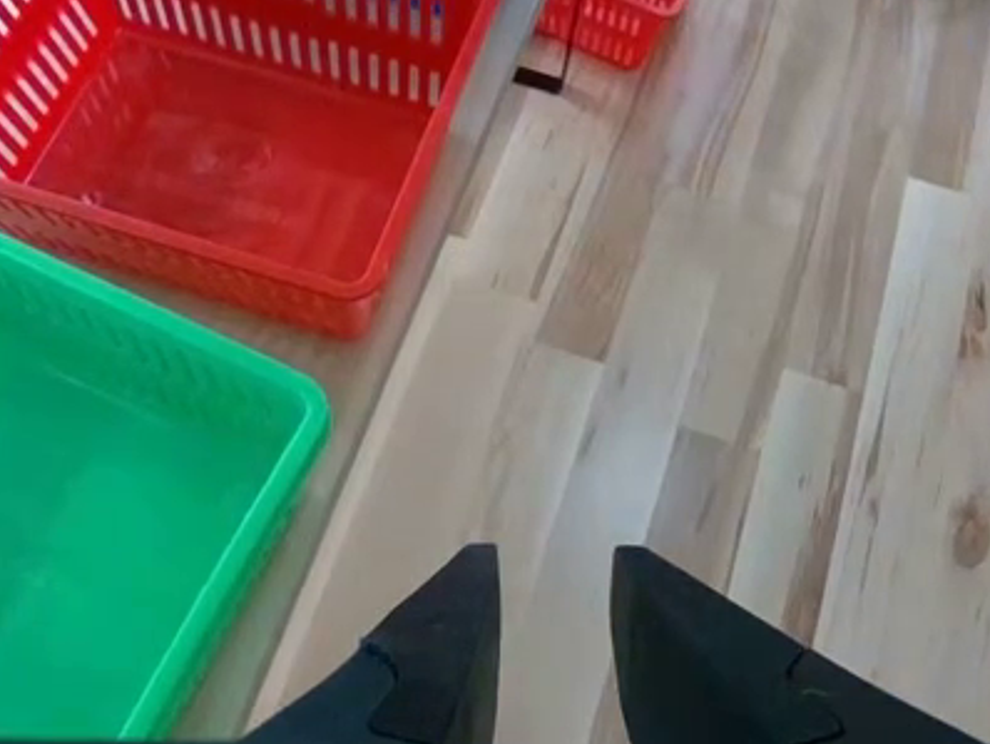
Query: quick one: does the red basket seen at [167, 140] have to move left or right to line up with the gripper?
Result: right
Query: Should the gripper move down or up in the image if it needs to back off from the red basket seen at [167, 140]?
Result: down
